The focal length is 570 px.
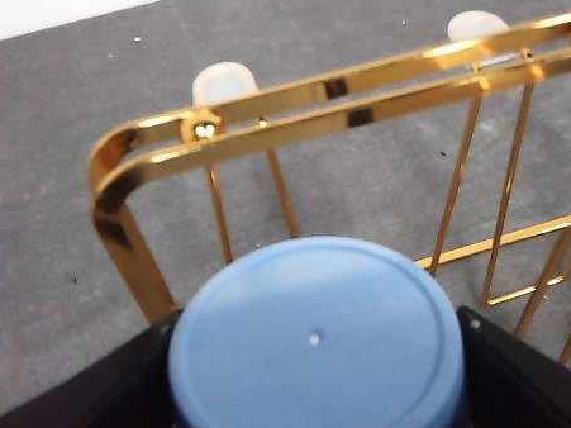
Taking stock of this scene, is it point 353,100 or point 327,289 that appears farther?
point 353,100

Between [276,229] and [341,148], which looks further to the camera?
[341,148]

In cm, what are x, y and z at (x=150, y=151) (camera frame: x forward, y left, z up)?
(13.3, 3.1, 1.4)

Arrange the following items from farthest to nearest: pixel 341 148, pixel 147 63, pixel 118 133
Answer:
1. pixel 147 63
2. pixel 341 148
3. pixel 118 133

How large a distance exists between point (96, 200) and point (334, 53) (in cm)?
37.3

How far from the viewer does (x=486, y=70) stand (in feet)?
0.446

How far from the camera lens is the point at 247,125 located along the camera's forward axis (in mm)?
134

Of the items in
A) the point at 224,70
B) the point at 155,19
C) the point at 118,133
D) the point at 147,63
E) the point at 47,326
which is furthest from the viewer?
the point at 155,19

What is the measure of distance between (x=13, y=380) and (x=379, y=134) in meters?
0.259

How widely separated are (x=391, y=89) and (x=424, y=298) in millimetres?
64

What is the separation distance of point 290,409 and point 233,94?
0.281ft

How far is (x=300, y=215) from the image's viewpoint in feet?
1.142

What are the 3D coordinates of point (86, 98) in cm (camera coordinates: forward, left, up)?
(46.1, 15.5, 9.1)

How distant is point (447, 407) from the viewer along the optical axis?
9.0cm

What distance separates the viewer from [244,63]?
470 mm

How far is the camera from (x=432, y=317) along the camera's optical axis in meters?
0.101

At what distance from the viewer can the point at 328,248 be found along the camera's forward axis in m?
0.117

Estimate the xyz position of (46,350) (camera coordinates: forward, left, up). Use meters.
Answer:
(0.307, 0.123, -0.070)

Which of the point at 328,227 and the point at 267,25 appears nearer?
the point at 328,227

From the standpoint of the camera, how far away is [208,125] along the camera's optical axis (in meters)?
0.133

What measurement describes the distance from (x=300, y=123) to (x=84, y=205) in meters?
0.283

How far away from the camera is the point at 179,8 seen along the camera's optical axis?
1.783 ft

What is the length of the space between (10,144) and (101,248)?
13.8 cm
